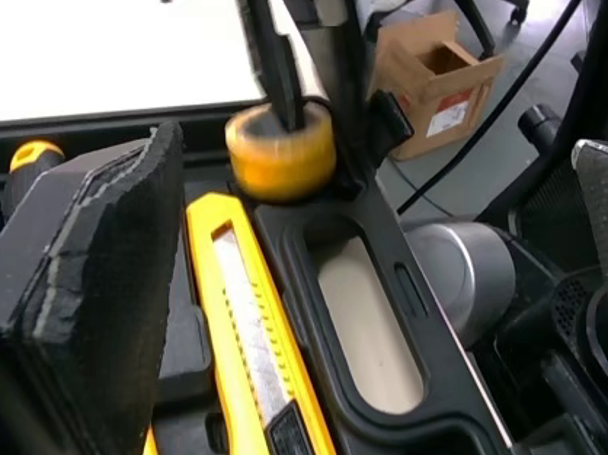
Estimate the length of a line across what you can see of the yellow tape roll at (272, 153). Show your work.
Actual size ≈ 4.7 cm
Endpoints: (230, 157), (334, 148)
Size in pixels = √((334 − 230)² + (157 − 148)²) = 104 px
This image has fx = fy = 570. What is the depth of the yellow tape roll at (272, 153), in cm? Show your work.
Distance = focal length × actual size / size in pixels = 570 × 4.7 / 104 = 25.8 cm
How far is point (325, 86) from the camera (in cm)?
26.4
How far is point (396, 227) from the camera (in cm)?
26.2
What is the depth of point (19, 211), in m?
0.064
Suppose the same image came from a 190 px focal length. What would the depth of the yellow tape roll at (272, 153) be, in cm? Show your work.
Distance = focal length × actual size / size in pixels = 190 × 4.7 / 104 = 8.6 cm
